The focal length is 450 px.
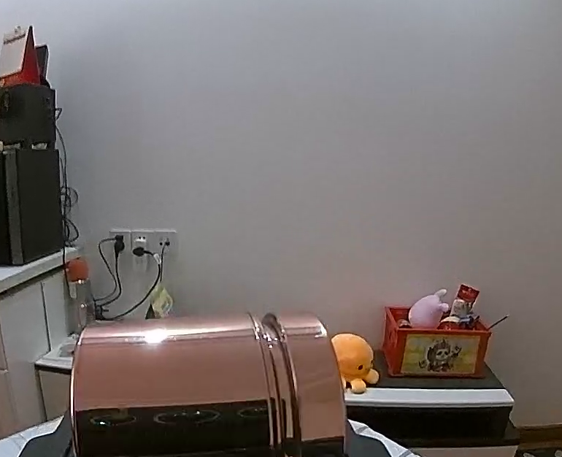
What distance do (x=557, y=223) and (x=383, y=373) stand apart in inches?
34.25

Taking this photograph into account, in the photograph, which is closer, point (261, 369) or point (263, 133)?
point (261, 369)

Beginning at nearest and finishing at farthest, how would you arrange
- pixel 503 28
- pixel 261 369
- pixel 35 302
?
1. pixel 261 369
2. pixel 35 302
3. pixel 503 28

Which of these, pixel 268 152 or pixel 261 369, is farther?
pixel 268 152

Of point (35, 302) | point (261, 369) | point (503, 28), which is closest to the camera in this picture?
point (261, 369)

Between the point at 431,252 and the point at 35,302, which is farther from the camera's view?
the point at 431,252

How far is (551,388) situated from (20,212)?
6.707 ft

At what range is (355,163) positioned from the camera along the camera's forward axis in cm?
145.7

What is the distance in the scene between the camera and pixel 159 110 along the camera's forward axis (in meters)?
1.461

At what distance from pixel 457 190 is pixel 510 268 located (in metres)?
0.346

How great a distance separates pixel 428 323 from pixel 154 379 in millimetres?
1364

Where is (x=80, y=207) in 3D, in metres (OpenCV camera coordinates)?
(-0.714, -0.087, 1.510)

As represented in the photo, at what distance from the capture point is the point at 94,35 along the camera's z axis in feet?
4.719

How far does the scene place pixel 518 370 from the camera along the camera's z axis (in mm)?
1511

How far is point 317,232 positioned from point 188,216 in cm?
43.2

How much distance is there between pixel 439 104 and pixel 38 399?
162.1cm

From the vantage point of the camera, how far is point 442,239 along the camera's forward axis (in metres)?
1.473

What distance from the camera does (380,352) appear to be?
57.54 inches

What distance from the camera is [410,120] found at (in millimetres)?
1436

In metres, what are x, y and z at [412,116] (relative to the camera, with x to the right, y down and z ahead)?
(0.444, -0.376, 1.433)

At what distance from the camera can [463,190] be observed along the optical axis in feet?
4.766

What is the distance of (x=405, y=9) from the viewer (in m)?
1.391

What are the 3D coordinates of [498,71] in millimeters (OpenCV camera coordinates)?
(787, -565, 1401)
